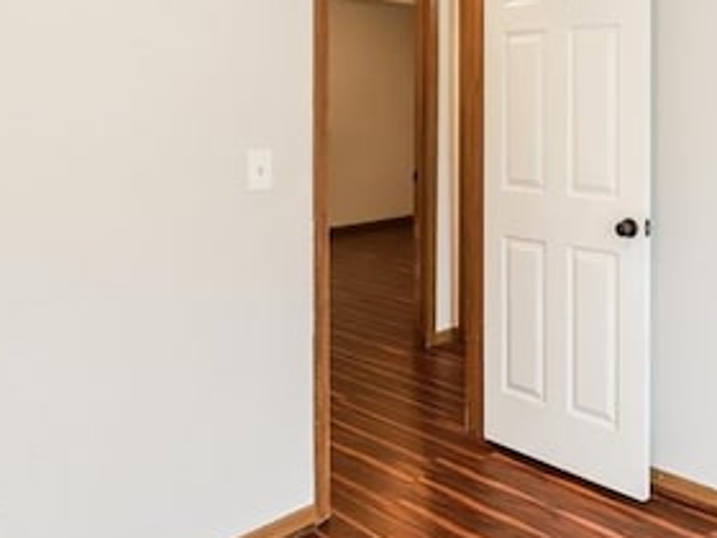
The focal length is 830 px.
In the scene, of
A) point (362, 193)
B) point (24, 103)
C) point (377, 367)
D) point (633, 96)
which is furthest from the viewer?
point (362, 193)

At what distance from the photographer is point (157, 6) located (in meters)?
2.39

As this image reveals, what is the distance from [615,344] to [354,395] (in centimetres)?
156

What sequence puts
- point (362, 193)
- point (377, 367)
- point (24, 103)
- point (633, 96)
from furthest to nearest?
point (362, 193) > point (377, 367) > point (633, 96) > point (24, 103)

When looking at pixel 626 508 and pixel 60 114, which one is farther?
pixel 626 508

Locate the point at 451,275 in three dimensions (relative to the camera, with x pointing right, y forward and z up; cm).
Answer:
(56, 490, -3)

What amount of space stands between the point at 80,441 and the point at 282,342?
2.05ft

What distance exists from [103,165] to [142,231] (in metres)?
0.21

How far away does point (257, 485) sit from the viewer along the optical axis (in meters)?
2.79

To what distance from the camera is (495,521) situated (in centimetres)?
283

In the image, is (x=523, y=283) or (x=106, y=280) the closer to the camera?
(x=106, y=280)

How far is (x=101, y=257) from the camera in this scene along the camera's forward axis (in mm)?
2386

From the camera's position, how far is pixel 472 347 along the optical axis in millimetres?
3519

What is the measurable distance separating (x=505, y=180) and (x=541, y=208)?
0.73ft

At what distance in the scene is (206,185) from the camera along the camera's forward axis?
2.54 meters

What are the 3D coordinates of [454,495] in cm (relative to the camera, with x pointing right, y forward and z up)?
(36, 304, -79)

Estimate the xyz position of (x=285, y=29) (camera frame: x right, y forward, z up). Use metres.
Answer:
(-0.22, 2.63, 0.75)

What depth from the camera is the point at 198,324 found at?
2.59 meters

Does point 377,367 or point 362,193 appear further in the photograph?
point 362,193

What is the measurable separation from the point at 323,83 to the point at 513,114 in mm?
823

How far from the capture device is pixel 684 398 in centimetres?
280

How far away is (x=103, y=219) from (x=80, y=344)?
0.33 m

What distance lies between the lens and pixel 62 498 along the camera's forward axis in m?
2.42
